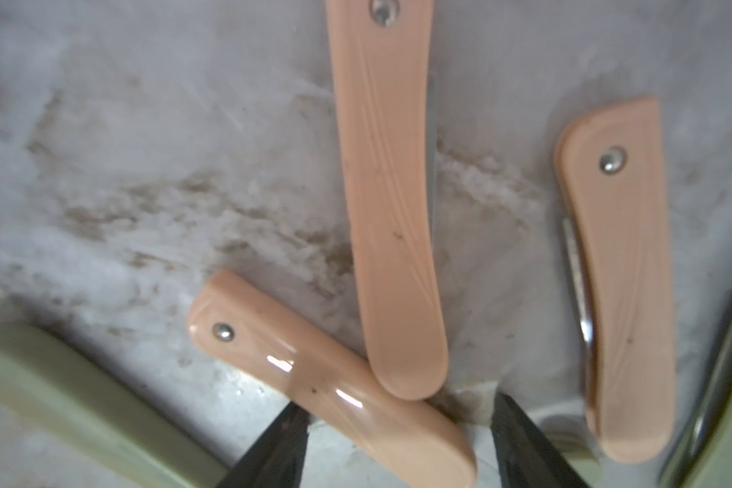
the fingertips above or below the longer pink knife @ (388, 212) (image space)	Below.
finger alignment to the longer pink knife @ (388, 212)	4 mm left and 64 mm up.
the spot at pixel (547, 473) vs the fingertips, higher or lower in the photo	Lower.
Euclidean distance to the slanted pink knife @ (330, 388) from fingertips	28 mm.
